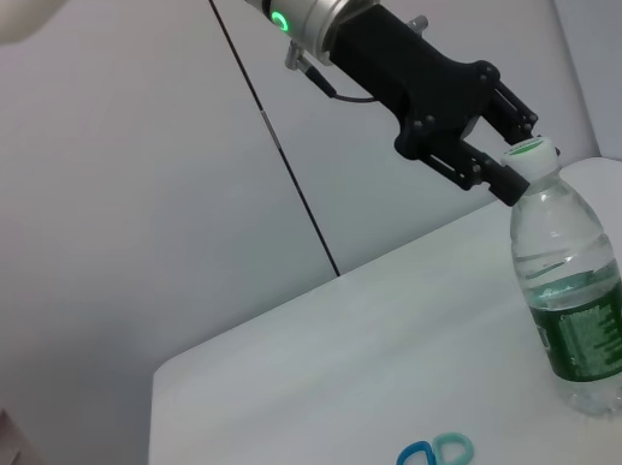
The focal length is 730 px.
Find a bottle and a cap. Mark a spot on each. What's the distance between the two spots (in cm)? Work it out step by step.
Bottle: at (566, 266), depth ≈ 42.6 cm
Cap: at (533, 158), depth ≈ 40.9 cm
Difference across the image ≈ 6.5 cm
Depth difference = 42.6 − 40.9 = 1.7 cm
Straight-line distance = √(difference across the image² + depth difference²) = √(6.5² + 1.7²) = 6.7 cm
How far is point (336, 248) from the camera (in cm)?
87.8
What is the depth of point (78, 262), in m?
0.781
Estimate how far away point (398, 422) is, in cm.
54.3
